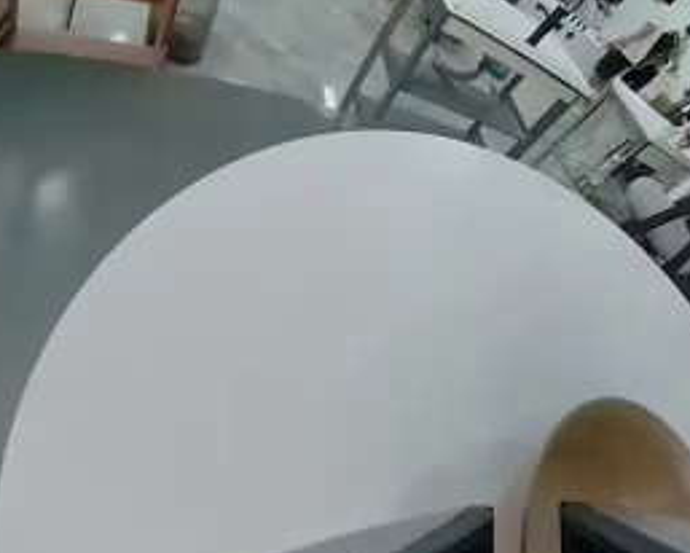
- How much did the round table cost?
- I can't tell its price from the photo.
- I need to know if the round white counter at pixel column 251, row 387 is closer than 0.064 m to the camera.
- no
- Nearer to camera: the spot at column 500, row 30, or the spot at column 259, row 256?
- the spot at column 259, row 256
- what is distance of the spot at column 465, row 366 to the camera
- approx. 0.18 m
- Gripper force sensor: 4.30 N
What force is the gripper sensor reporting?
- The gripper force sensor reports 4.30 N.
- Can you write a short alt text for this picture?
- A robot gripper's view of a round white table with a curved tan object near the gripper, and cluttered workbenches in the background.
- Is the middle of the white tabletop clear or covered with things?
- The middle of the tabletop is clear.
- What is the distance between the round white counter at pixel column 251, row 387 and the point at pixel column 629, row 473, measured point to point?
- approx. 0.15 m
